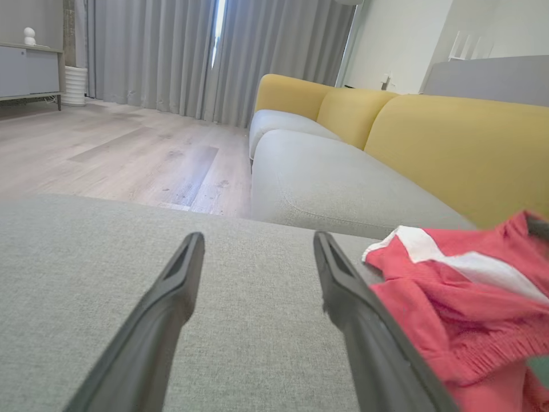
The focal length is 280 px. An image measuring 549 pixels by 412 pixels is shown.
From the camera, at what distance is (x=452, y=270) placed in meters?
0.257

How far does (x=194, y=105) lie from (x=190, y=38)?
709 mm

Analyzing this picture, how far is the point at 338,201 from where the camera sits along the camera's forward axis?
65.6cm

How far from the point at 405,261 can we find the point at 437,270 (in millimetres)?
35

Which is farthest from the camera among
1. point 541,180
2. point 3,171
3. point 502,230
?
point 3,171

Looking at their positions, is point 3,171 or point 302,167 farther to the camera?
point 3,171

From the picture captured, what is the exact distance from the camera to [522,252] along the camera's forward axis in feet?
0.837

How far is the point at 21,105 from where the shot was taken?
221.9 cm

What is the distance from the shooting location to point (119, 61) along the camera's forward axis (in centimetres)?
312.1

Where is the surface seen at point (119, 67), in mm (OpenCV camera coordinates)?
(-1785, -1600, 3141)

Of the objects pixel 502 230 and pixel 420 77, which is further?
pixel 420 77

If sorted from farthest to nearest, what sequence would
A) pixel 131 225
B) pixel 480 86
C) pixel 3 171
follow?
pixel 480 86 > pixel 3 171 > pixel 131 225

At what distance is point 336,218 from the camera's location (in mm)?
614

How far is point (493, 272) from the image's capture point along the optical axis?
23.8 cm

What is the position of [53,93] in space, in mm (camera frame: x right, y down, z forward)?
(-1811, -928, 2175)

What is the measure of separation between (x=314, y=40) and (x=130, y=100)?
7.438 feet

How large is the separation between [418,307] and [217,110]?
3.553 m

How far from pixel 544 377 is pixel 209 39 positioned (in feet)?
12.072

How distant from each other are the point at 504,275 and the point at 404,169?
1066mm

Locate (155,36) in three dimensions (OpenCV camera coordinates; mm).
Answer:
(-1331, -1890, 3086)

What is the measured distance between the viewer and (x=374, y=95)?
1.732 meters

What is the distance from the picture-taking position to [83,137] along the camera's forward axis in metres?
1.776

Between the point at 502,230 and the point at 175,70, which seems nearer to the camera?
the point at 502,230
